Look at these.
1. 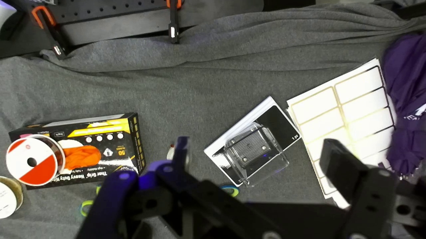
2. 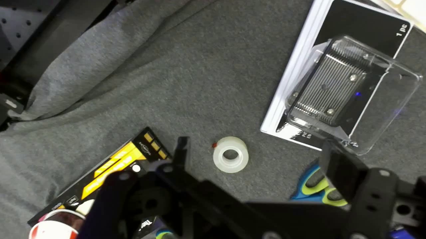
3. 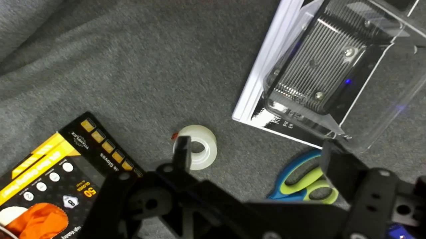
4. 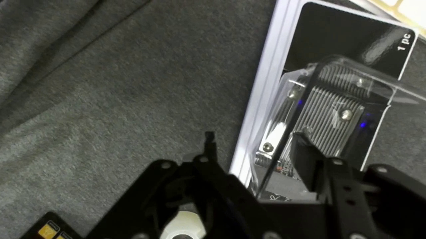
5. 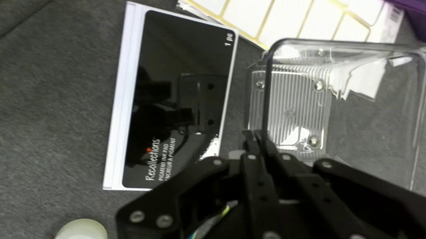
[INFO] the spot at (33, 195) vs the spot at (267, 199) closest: the spot at (267, 199)
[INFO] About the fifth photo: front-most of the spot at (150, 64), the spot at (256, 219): the spot at (256, 219)
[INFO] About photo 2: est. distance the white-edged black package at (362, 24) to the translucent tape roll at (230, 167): 264 millimeters
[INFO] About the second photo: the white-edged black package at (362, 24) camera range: 310 millimeters
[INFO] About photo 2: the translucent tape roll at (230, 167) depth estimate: 381 millimeters
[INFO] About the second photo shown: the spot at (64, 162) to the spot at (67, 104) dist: 117 millimeters
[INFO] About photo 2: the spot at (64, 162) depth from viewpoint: 422 millimeters
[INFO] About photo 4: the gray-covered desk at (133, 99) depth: 226 millimeters
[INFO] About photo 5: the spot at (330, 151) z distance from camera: 232 millimeters
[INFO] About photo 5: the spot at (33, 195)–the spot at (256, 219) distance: 271 millimeters
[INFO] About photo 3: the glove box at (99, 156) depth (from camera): 283 millimeters
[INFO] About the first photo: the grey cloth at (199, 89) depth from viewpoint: 541 millimeters
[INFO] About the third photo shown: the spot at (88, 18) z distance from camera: 258 millimeters
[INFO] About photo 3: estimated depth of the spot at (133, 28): 263 millimeters
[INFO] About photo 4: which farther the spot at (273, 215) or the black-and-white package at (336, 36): the black-and-white package at (336, 36)
